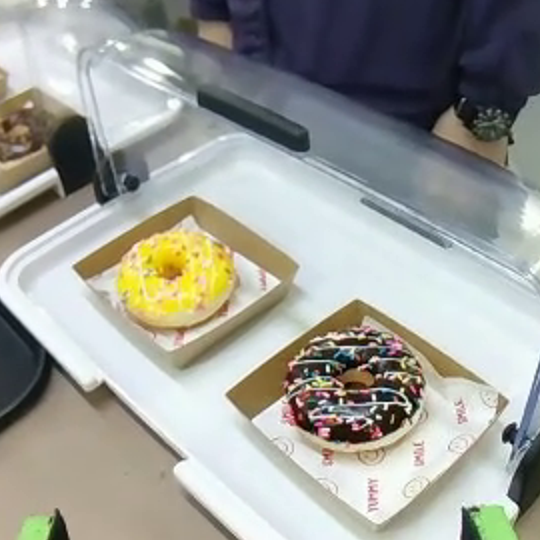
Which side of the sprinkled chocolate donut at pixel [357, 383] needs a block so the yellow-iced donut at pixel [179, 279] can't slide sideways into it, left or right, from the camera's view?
left

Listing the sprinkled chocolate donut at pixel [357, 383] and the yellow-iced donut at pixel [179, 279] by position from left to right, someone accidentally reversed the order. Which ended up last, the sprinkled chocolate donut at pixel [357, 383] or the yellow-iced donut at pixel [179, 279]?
the yellow-iced donut

